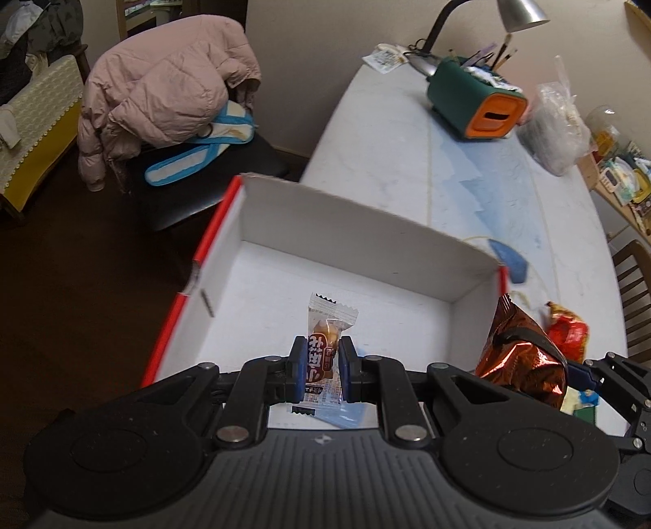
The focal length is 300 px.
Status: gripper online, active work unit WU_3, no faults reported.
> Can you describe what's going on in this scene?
A black gripper is holding a small wrapped snack above an open white box with red edges. Shiny snack packets lie to the right, and a marble-patterned table with a lamp and a green and orange pen holder stretches behind. On the left, a pink puffy jacket and a pair of blue and white slippers rest on a chair.
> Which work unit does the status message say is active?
The active work unit is WU_3.
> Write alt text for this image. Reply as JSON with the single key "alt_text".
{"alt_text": "A black gripper holds a small wrapped snack over an open white box with red edges, beside a marble-patterned table."}
> Work out how far the light blue packet located at [346, 414] is from the camera's viewpoint.
27.4cm.
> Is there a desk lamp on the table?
Yes, a lamp with a silver shade stands at the far end of the table.
> I need to know if pixel [138, 134] is closer than 100cm to the camera. Return a boolean.
True
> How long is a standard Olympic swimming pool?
A standard Olympic swimming pool is 50 metres long.
> camera to pixel [97, 260] distance pls
96.1cm.
